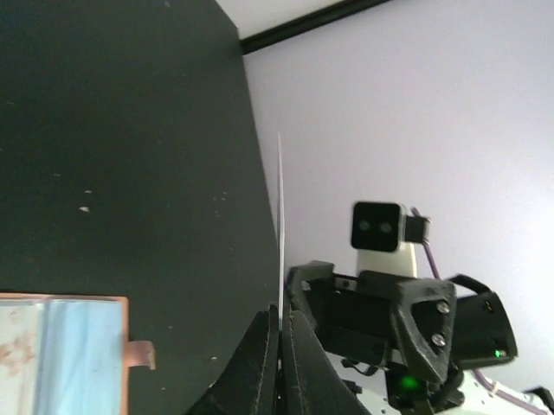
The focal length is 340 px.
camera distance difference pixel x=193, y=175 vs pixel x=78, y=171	18.6 cm.
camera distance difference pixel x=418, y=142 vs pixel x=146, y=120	34.2 cm.
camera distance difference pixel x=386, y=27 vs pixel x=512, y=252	10.7 cm.
